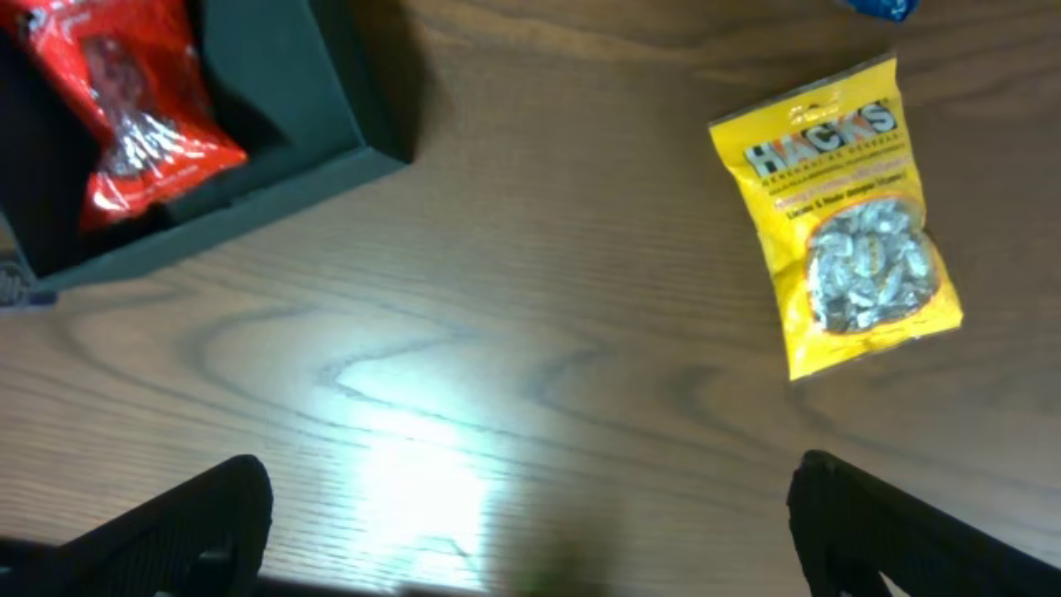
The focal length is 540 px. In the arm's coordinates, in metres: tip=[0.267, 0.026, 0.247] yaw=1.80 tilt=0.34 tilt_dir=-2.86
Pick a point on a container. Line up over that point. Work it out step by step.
Container: at (357, 100)
Where the gripper would land: (536, 315)
Error right in the picture ≈ -0.094 m
Error up in the picture ≈ 0.122 m
Picture right, in the arm's axes = (cos(yaw), sin(yaw)) = (cos(1.80), sin(1.80)) = (-0.227, 0.974)
Picture up, in the arm's axes = (-sin(yaw), cos(yaw)) = (-0.974, -0.227)
Move = error right × picture right + error up × picture up = -0.094 × (-0.227, 0.974) + 0.122 × (-0.974, -0.227) = (-0.097, -0.119) m
Target = tip + move = (0.267, 0.026) + (-0.097, -0.119) = (0.170, -0.093) m
Length of the move = √((-0.097)² + (-0.119)²) = 0.154 m
Lined up before the move (within 0.02 m)? 0.154 ≥ 0.02, so no
